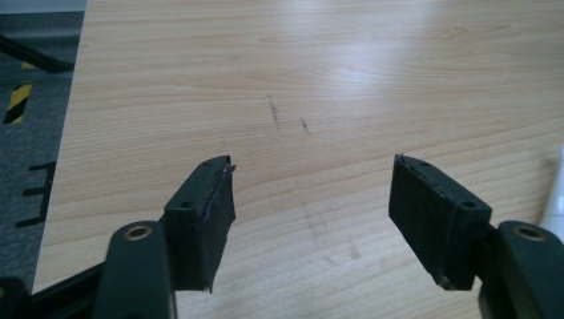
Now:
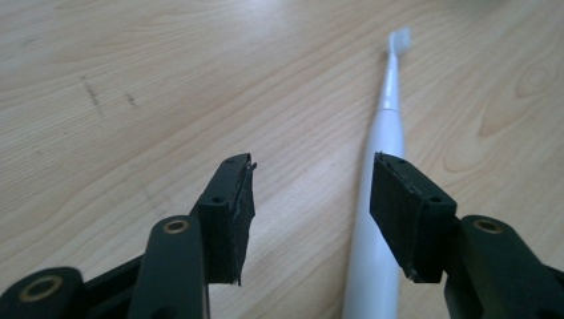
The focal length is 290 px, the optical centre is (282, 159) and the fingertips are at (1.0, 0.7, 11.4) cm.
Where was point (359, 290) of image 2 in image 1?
out of view
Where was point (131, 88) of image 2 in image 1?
[306, 116]
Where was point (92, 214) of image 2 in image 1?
[255, 211]
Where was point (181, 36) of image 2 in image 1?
[353, 88]
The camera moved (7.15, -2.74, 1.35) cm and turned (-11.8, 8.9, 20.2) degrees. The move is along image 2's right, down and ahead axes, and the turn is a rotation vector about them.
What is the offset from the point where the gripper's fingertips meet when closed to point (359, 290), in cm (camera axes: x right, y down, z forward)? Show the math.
Match in image 1: out of view, so can't triangulate
Estimated depth ≈ 14.2 cm
Right of the camera = (x - centre x) * depth / focal length = (359 - 282) * 14.2 / 290 = 3.8 cm
Down from the camera = (y - centre y) * depth / focal length = (290 - 159) * 14.2 / 290 = 6.4 cm
From the fingertips = (right, down, depth) - fingertips = (3.8, 6.4, 14.2) - (1.0, 0.7, 11.4) = (2.8, 5.7, 2.8) cm
Is that point where the fingertips would close? no
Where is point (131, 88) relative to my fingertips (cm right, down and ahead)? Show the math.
Match in image 1: (306, 116)
Lens distortion: small
With the camera's turn undone = (306, 116) rotated by (11.8, -8.9, -20.2) degrees = (233, 55)
Shift in x = 233 - 131 = 102 px
Pixels from centre = 233 - 282 = -49 px
Depth = (focal length * move right - pixels from centre * move ahead) / shift = (290 * 7.15 - (-49) * 1.35) / 102 = (2073.5 - (-66.15)) / 102 = 2139.65 / 102 = 21.0 cm
Right of the camera ≈ -11.1 cm
Down from the camera ≈ -5.2 cm
From the fingertips = (right, down, depth) - fingertips = (-11.1, -5.2, 21.0) - (1.0, 0.7, 11.4) = (-12.1, -5.9, 9.6) cm
Is that point where the fingertips would close? no
